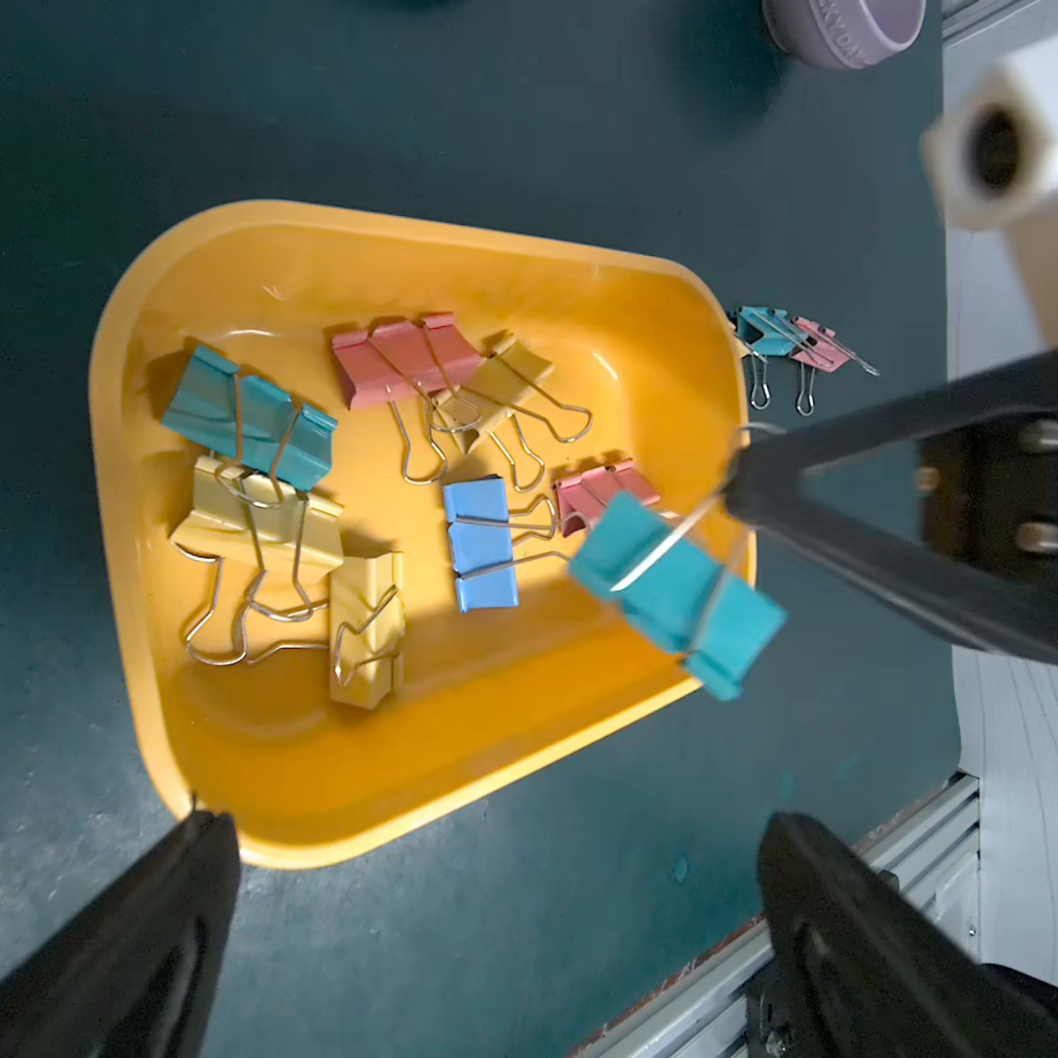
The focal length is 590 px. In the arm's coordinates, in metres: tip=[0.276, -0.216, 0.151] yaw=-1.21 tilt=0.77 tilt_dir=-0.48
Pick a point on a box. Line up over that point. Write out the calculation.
Box: pixel (230, 733)
Going straight down, the gripper lands at: (271, 674)
Offset right in the image ≈ -0.014 m
Offset up in the image ≈ -0.015 m
Image right, in the arm's axes = (cos(yaw), sin(yaw)) = (cos(-1.21), sin(-1.21)) = (0.353, -0.936)
Image up, in the arm's axes = (-sin(yaw), cos(yaw)) = (0.936, 0.353)
Move = offset right × image right + offset up × image up = -0.014 × (0.353, -0.936) + (-0.015) × (0.936, 0.353) = (-0.019, 0.008) m
New position = tip + move = (0.276, -0.216) + (-0.019, 0.008) = (0.257, -0.208) m
Distance to move = √((-0.019)² + 0.008²) = 0.021 m
Lined up already (within 0.02 m)? 0.021 ≥ 0.02, so no
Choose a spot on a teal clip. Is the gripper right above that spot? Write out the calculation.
Teal clip: pixel (675, 587)
Going straight down, the gripper lands at: (271, 674)
Offset right in the image ≈ 0.057 m
Offset up in the image ≈ 0.034 m
Image right, in the arm's axes = (cos(yaw), sin(yaw)) = (cos(-1.21), sin(-1.21)) = (0.353, -0.936)
Image up, in the arm's axes = (-sin(yaw), cos(yaw)) = (0.936, 0.353)
Move = offset right × image right + offset up × image up = 0.057 × (0.353, -0.936) + 0.034 × (0.936, 0.353) = (0.052, -0.041) m
New position = tip + move = (0.276, -0.216) + (0.052, -0.041) = (0.328, -0.257) m
Distance to move = √(0.052² + (-0.041)²) = 0.066 m
Lined up (within 0.02 m)? 0.066 ≥ 0.02, so no
